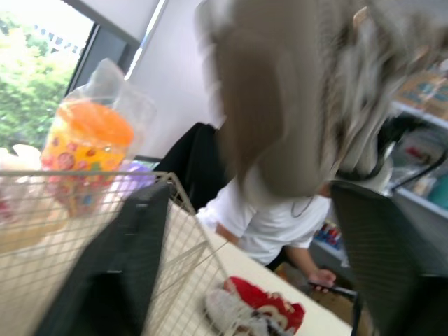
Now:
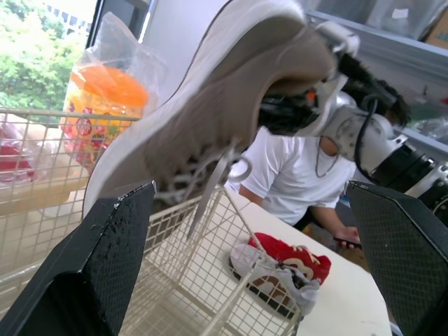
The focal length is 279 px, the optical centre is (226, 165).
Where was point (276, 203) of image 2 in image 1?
[251, 242]
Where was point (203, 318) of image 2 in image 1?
out of view
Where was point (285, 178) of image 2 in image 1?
[262, 217]
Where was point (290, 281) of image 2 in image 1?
[265, 332]
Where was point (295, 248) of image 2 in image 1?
[270, 294]
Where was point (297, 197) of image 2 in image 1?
[272, 236]
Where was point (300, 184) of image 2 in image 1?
[276, 224]
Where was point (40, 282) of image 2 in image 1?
on the gripper
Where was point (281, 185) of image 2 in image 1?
[257, 224]
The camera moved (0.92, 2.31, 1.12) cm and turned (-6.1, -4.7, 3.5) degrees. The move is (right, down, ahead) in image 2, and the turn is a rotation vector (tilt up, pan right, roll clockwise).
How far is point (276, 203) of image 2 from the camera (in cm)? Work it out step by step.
Match in image 1: (251, 242)
Lens distortion: small
Corrected for the turn = (251, 242) rotated by (6.1, 4.7, -3.5) degrees = (277, 209)
Parallax in y = 209 - 203 = 6 px, too small to triangulate
Estimated depth: about 98.0 cm
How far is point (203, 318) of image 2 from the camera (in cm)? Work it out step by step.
Match in image 1: out of view, so can't triangulate
Estimated depth: about 33.6 cm
